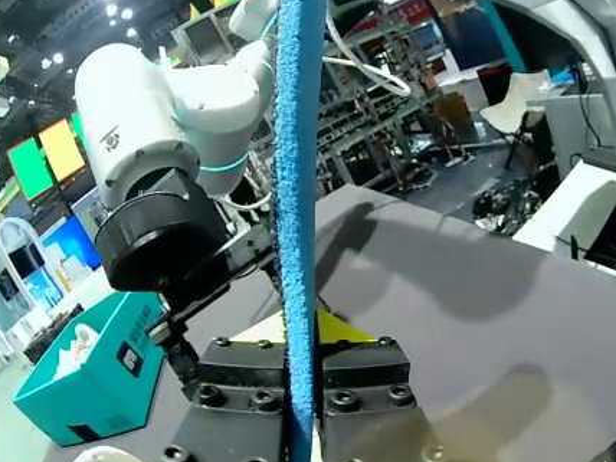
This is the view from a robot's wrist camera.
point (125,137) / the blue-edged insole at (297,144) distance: 20.0 cm.
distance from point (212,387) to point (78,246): 741.4 cm.
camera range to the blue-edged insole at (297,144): 6.1 cm.
